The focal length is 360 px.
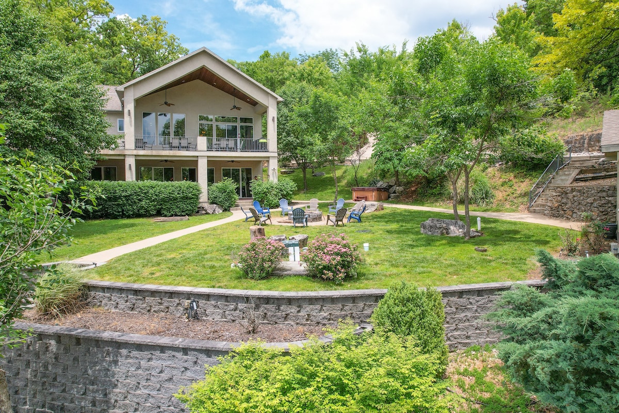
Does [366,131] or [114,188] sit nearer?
[114,188]

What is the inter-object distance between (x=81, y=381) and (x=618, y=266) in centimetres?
746

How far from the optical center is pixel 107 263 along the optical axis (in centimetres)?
867

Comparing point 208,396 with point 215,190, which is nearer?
point 208,396

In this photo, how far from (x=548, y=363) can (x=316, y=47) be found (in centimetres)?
5895

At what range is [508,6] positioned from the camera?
29.3 m

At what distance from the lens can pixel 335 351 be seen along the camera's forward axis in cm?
395

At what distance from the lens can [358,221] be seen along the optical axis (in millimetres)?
14641

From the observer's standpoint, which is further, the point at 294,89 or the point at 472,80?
the point at 294,89

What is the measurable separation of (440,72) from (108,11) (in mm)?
31053

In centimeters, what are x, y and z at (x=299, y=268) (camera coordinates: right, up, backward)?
(-22, -136, -787)

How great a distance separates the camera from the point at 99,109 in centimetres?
1473

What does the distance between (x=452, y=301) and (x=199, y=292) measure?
446 cm

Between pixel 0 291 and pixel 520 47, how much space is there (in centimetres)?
3027

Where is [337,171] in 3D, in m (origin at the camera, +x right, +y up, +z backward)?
(2.48, 3.18, -32.12)

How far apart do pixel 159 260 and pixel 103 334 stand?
3493mm

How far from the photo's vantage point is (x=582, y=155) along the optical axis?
17.5 meters

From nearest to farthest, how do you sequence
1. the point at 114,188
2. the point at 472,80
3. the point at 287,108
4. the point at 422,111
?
the point at 472,80 → the point at 422,111 → the point at 114,188 → the point at 287,108

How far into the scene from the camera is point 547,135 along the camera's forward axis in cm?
1088

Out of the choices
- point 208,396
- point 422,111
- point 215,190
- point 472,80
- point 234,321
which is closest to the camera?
point 208,396

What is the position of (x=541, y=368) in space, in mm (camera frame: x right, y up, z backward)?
(2281, -1596, -3514)

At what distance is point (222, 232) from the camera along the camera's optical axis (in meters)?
12.6

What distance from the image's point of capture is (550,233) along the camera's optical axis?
1080cm
